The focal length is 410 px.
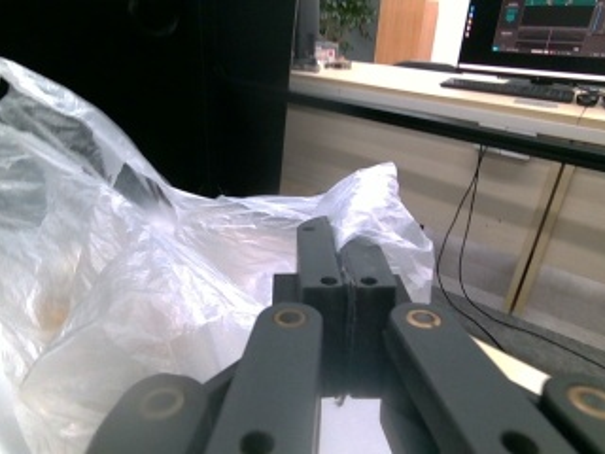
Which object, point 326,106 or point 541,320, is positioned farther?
point 541,320

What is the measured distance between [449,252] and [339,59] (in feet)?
3.641

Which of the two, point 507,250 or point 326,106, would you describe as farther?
point 507,250

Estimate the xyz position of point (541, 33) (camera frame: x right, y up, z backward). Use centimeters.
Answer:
(87.7, 71.2, -151.2)

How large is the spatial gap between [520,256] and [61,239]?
1.580m

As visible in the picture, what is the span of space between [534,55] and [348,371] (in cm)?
183.5

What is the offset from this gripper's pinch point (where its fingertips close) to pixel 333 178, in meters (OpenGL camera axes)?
(0.131, 0.219, -1.707)

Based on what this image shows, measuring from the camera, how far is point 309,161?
186.7 centimetres

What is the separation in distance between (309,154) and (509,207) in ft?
2.771

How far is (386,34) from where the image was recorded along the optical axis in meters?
4.183

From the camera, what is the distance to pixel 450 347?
0.064 meters

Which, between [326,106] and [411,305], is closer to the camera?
[411,305]

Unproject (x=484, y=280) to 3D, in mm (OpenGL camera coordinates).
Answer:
(747, -221, -1695)

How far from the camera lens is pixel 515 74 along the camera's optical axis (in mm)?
1615

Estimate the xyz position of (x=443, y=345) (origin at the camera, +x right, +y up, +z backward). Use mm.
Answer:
(22, -19, -65)

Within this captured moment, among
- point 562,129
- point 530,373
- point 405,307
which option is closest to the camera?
point 405,307

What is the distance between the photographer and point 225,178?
5.617 ft

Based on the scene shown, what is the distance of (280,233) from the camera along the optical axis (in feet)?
0.584

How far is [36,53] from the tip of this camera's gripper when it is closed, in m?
1.408

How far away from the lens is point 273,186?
1632 millimetres

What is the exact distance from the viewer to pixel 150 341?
0.143 metres

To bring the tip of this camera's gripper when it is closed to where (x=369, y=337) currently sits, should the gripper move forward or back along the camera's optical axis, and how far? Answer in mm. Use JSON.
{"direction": "back", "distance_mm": 29}

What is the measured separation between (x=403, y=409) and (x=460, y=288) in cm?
179.7

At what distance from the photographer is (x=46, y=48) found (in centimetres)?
118.7

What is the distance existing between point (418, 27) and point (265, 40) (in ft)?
10.353

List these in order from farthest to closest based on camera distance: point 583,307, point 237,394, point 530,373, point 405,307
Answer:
point 583,307 → point 530,373 → point 405,307 → point 237,394

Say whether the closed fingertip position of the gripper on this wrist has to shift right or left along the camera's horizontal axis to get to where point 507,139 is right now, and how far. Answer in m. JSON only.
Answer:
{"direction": "right", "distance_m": 0.485}
